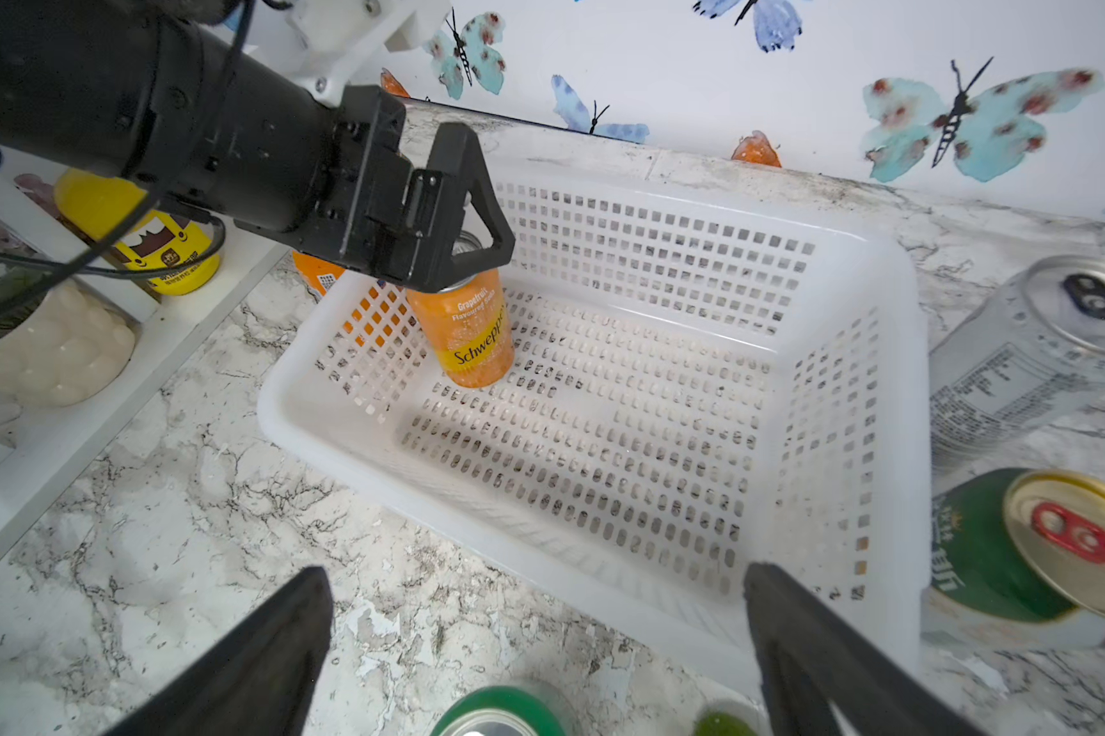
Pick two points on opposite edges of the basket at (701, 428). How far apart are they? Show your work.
Real size ≈ 35.2 cm
Edge pixels: (282, 356), (929, 479)
Size in pixels = sqrt((929 - 282)^2 + (479 - 356)^2) = 659 px
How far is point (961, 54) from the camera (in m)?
0.362
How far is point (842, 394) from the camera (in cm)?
25.8
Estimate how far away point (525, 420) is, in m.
0.348
